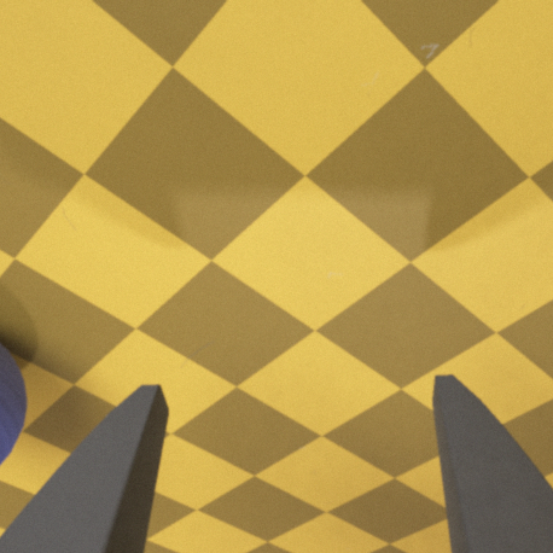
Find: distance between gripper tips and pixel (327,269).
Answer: About 3.3 centimetres.
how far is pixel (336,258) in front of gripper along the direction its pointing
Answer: About 3.2 centimetres.
